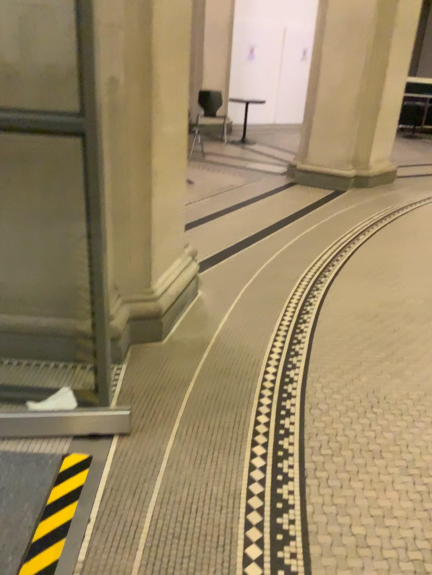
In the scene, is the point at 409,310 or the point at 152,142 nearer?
the point at 152,142

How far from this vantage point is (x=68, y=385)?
2195 millimetres

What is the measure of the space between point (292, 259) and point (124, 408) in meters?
2.13

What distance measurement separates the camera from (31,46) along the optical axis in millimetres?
1903

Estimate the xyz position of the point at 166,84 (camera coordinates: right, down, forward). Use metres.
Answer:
(-0.23, -0.97, 2.35)

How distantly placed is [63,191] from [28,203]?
0.16m

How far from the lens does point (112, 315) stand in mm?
2155

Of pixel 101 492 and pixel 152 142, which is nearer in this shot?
pixel 101 492

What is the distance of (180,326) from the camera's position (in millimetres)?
2755

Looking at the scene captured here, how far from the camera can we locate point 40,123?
5.39ft

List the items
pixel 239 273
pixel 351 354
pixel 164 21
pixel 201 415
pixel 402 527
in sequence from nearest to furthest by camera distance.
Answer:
pixel 402 527 < pixel 201 415 < pixel 164 21 < pixel 351 354 < pixel 239 273

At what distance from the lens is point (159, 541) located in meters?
1.54

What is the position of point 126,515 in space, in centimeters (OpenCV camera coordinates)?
(-29, 74, 161)

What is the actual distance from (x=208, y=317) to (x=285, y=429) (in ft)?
3.22

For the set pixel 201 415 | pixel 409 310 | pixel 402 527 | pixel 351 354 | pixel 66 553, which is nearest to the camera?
pixel 66 553

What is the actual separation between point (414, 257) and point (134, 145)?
8.53 ft

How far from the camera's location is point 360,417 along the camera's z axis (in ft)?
6.98

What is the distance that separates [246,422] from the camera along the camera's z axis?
6.77 ft

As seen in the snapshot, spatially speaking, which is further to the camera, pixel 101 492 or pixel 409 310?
pixel 409 310

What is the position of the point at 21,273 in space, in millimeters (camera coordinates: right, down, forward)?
(-904, -67, 2305)

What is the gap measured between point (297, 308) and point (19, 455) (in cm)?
181

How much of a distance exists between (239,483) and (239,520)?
157 mm

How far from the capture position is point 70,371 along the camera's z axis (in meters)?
2.28
